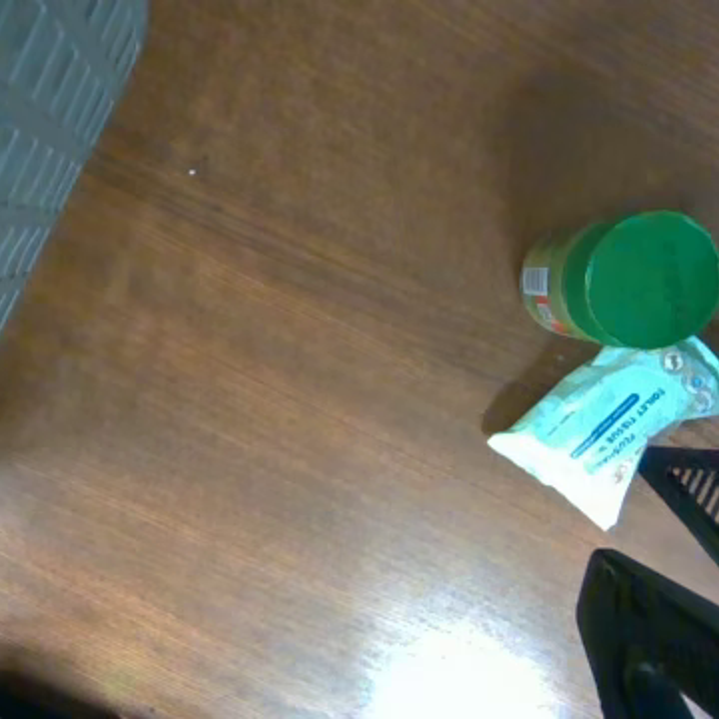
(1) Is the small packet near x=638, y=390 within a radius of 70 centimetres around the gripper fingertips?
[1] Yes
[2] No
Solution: [1] Yes
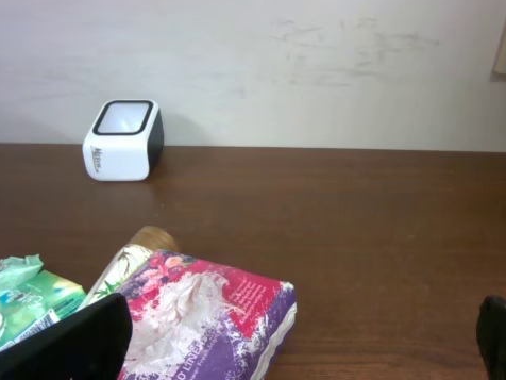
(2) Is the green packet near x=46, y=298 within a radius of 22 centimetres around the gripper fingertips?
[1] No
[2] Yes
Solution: [1] No
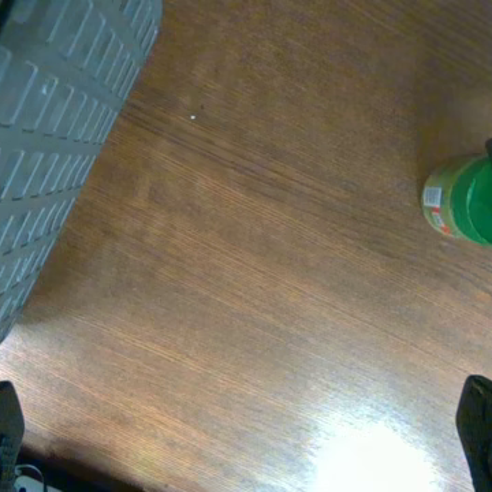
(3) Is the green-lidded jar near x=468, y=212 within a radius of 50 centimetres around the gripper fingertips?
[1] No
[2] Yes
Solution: [2] Yes
